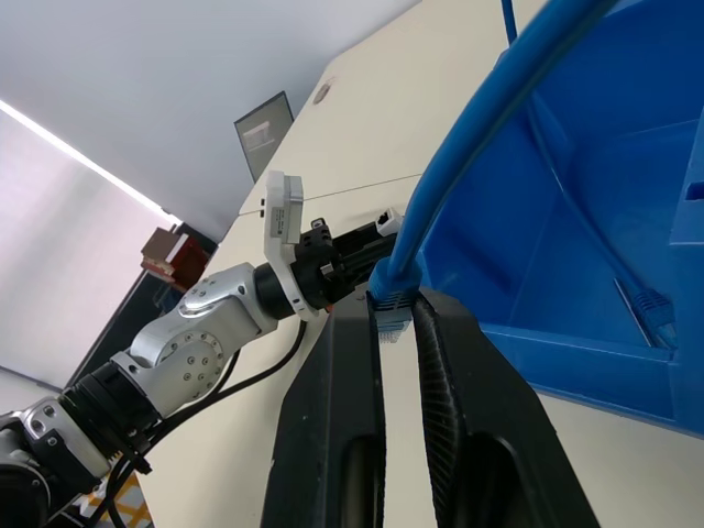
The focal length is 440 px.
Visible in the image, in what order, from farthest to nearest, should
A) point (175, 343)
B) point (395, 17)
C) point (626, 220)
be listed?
point (395, 17), point (175, 343), point (626, 220)

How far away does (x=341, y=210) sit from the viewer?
47.9 cm

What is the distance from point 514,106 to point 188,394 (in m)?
0.315

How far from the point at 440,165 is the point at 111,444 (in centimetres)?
31.7

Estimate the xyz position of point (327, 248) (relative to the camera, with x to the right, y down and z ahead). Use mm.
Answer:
(-14, -11, 315)

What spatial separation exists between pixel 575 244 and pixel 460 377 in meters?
0.202

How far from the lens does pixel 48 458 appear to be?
0.889 ft

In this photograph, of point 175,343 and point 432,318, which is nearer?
point 432,318

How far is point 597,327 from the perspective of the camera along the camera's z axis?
205mm

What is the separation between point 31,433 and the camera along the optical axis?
271 mm

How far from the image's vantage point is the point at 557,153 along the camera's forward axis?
10.01 inches

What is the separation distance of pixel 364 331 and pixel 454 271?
0.136 metres

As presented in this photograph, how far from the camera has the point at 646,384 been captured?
0.468 ft

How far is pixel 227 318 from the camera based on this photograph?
13.01 inches

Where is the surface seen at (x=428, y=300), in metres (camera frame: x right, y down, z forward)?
(0.016, 0.008, 0.088)

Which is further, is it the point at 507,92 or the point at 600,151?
the point at 600,151

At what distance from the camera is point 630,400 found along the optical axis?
15.5cm

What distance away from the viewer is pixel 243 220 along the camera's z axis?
2.379 ft

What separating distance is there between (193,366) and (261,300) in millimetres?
69

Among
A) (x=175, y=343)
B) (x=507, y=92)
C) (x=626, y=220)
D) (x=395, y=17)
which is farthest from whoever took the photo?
(x=395, y=17)

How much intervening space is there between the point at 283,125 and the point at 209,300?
0.698m

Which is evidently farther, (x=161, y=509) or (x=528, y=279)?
(x=161, y=509)

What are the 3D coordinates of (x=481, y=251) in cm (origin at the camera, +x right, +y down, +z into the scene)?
(6.7, -0.6, 21.7)
